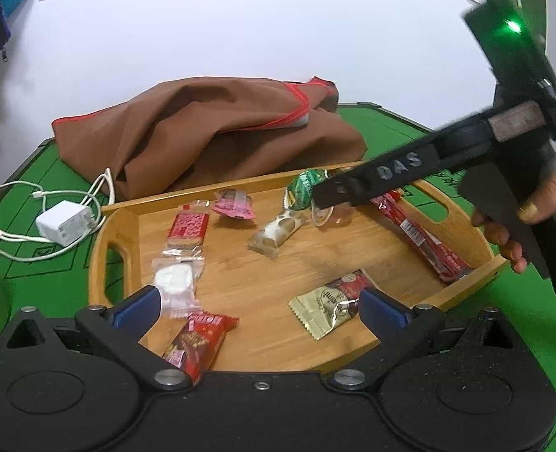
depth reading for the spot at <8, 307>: 20.4 centimeters.
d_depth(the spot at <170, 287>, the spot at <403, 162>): 8.4 centimeters.
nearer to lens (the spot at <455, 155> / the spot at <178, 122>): The spot at <455, 155>.
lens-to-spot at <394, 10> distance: 76.9 centimeters.
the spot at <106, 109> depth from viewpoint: 60.9 centimeters.
